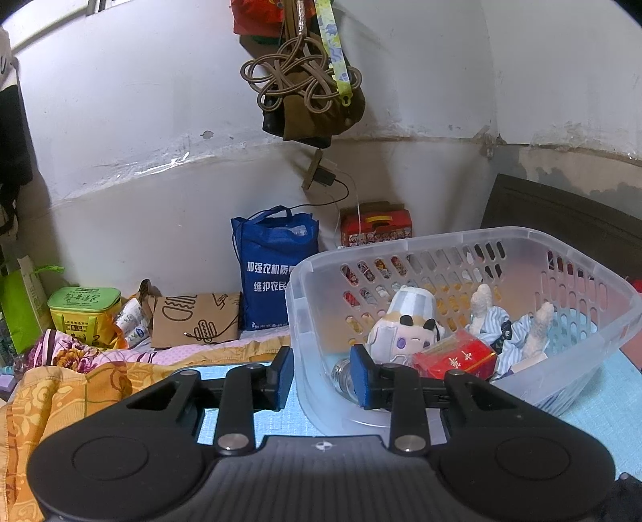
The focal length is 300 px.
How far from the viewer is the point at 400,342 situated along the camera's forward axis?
0.247m

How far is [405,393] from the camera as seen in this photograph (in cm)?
8.4

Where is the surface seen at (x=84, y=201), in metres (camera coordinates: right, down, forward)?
(-0.775, -0.278, 0.723)

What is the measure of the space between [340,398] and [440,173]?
1.149 m

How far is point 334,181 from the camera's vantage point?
94.3 cm

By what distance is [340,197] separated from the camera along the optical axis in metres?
0.980

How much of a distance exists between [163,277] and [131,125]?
1.712 feet

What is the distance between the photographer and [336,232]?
104.4 centimetres

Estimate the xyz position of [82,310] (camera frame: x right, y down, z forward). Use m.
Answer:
(-0.743, 0.076, 0.716)

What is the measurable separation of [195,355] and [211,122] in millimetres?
696

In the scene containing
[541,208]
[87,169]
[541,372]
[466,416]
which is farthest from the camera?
[541,208]

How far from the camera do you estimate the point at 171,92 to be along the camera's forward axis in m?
0.690

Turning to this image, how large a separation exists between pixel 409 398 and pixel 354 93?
76.1 centimetres

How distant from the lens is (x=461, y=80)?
908mm

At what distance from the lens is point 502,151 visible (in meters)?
1.049

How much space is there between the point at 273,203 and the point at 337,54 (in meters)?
0.508

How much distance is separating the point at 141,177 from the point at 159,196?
0.293 ft

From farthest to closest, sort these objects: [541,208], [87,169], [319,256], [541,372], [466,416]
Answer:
[541,208] > [87,169] > [319,256] > [541,372] > [466,416]

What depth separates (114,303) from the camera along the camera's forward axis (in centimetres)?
79.7

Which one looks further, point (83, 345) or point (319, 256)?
point (83, 345)

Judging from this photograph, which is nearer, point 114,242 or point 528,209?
point 114,242

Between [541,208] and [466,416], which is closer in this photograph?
[466,416]

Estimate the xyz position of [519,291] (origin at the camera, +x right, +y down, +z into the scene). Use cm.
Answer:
(23.0, 0.5, 29.5)
